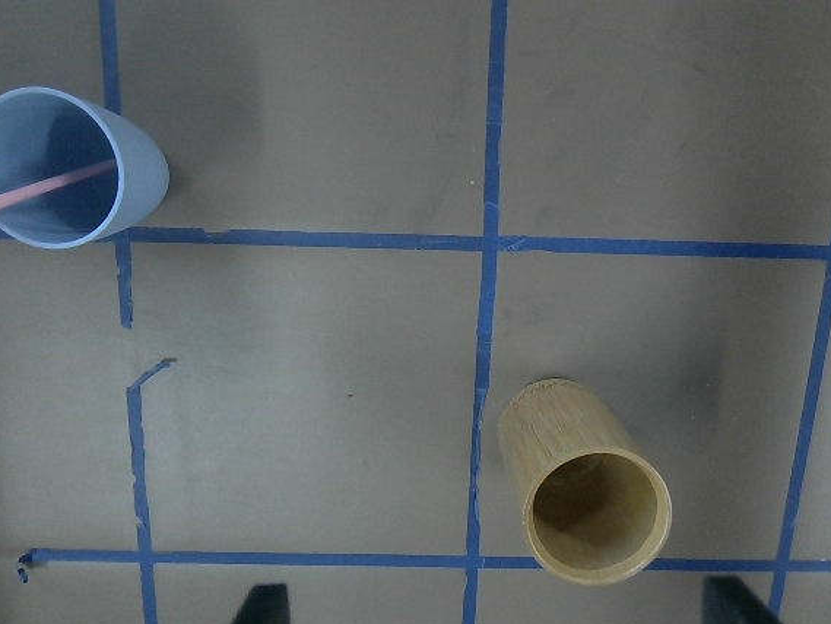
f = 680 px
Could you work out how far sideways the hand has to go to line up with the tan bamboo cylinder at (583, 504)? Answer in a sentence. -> The side offset from the fingertips to the tan bamboo cylinder at (583, 504) works out to 8.2 centimetres to the right.
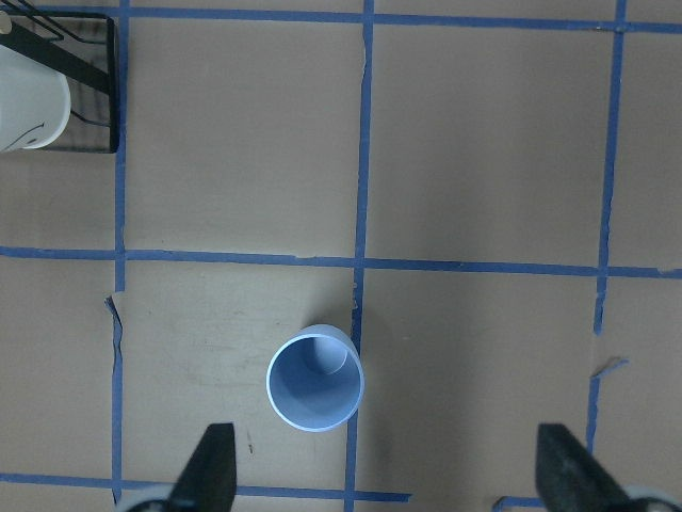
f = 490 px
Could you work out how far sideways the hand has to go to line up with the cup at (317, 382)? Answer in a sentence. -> The side offset from the fingertips to the cup at (317, 382) works out to 4.1 centimetres to the left.
